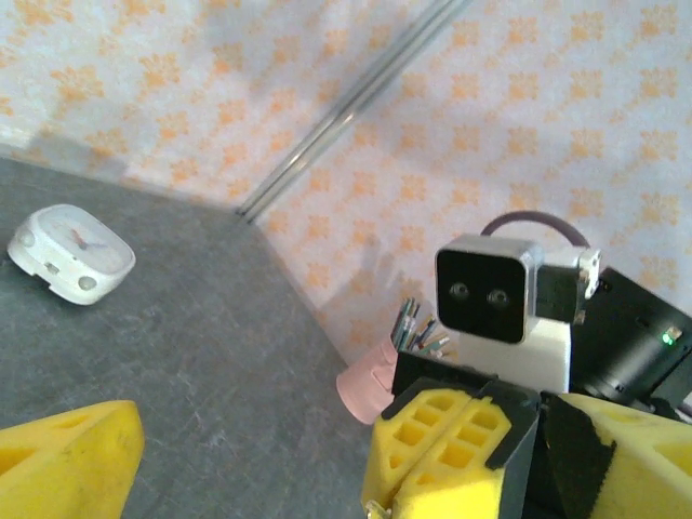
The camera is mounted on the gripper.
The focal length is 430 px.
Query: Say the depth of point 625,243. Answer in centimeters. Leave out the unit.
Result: 63.8
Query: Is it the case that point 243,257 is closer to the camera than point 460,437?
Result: no
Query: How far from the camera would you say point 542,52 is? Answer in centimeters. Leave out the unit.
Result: 69.6
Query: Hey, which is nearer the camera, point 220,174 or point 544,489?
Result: point 544,489
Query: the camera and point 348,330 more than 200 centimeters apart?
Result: no
